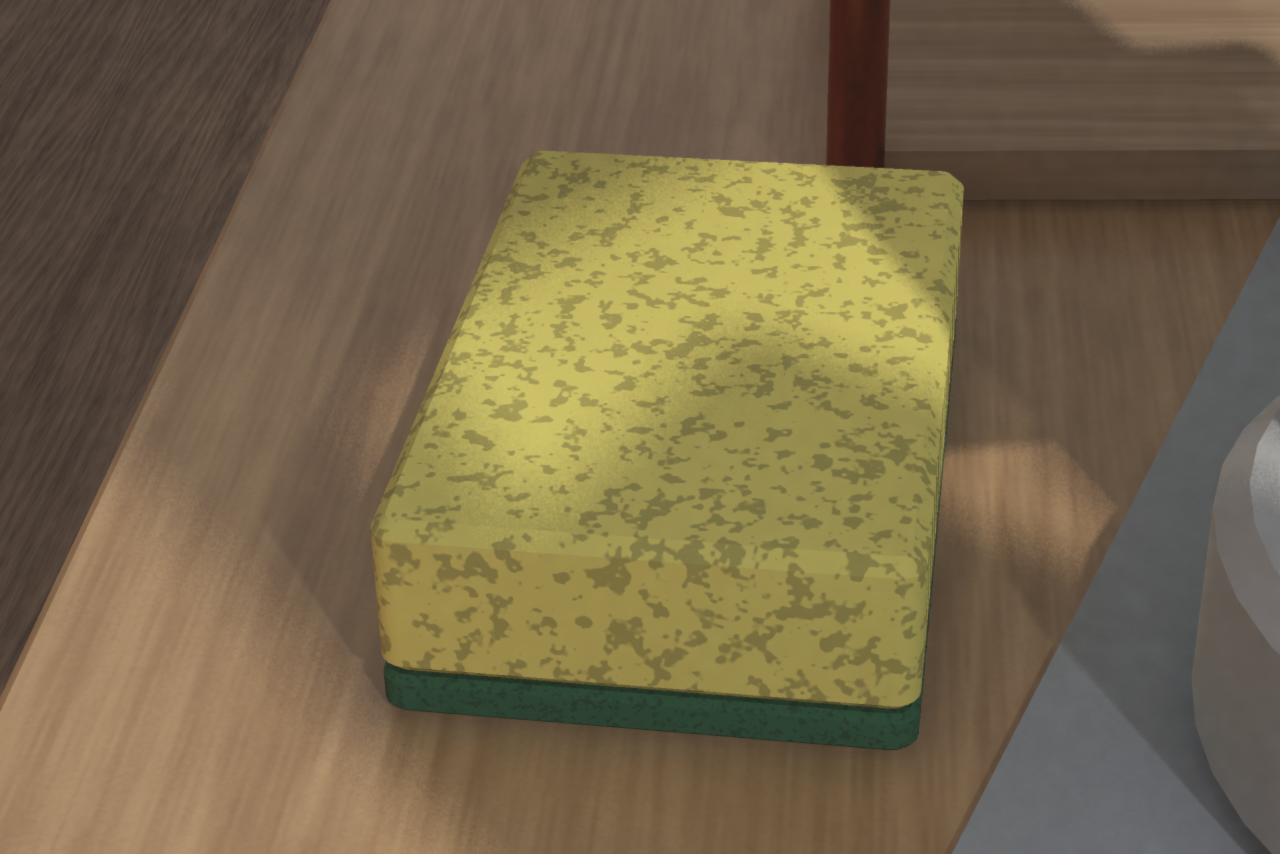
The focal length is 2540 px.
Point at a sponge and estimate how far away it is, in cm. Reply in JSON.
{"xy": [683, 455], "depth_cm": 33.1}
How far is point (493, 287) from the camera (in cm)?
36.9
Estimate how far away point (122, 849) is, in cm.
31.3
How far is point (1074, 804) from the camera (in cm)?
31.5
